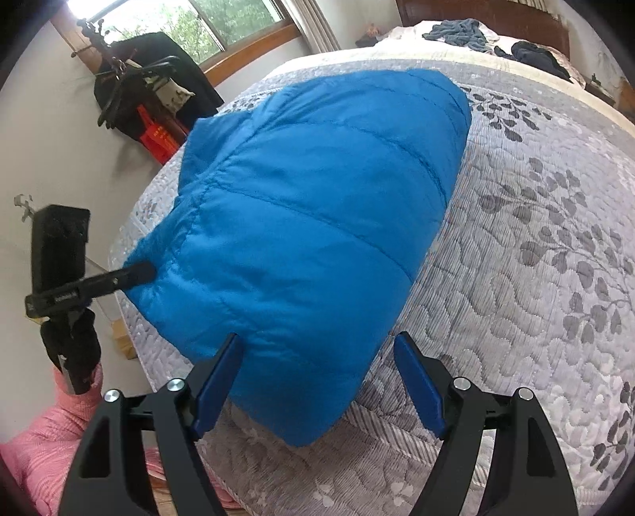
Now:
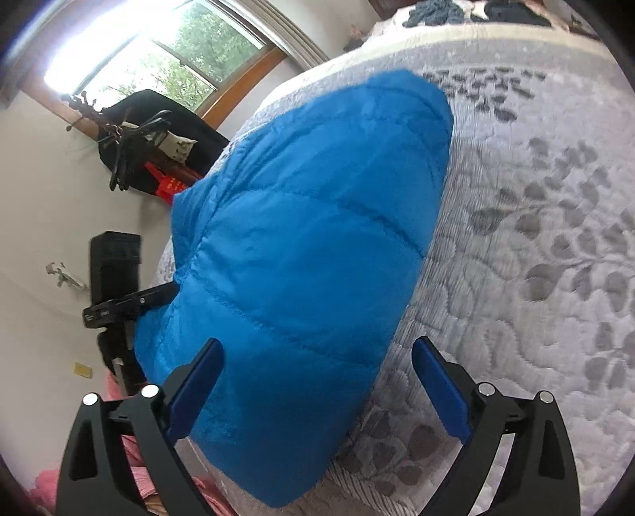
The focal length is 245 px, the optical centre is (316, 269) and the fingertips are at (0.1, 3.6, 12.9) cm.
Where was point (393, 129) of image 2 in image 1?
[433, 108]
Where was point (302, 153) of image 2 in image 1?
[360, 105]
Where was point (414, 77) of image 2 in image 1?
[446, 80]
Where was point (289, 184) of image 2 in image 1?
[349, 122]
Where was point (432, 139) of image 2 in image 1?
[458, 125]
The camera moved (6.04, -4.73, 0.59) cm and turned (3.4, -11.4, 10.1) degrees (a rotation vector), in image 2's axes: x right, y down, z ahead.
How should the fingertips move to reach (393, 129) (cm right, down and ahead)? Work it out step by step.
Match in image 1: (433, 108)
Lens distortion: too large to triangulate
Depth ≈ 12.7 cm
Right of the camera ≈ 4.7 cm
Down from the camera ≈ -8.6 cm
From the fingertips = (right, down, depth) - fingertips = (4.7, -8.6, 12.7) - (0.1, 3.6, 12.9) = (4.6, -12.2, -0.2) cm
Is that point where the fingertips would close? no
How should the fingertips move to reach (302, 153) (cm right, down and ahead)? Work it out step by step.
Match in image 1: (360, 105)
Lens distortion: too large to triangulate
Depth ≈ 13.5 cm
Right of the camera ≈ -0.9 cm
Down from the camera ≈ -6.9 cm
From the fingertips = (right, down, depth) - fingertips = (-0.9, -6.9, 13.5) - (0.1, 3.6, 12.9) = (-1.0, -10.5, 0.6) cm
Is that point where the fingertips would close? no
